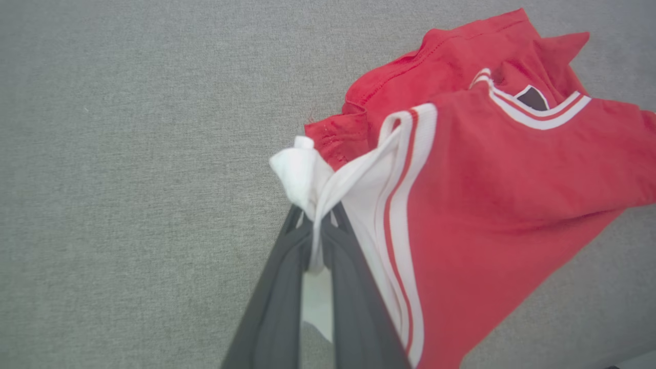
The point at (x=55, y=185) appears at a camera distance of 176 mm.
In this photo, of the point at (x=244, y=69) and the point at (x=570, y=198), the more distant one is the point at (x=244, y=69).
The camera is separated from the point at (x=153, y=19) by 243 mm.
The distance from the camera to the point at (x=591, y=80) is 245 mm.
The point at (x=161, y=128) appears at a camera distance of 194 mm.
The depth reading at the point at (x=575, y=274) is 185 mm.
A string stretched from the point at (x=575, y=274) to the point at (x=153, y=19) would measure 441 mm.
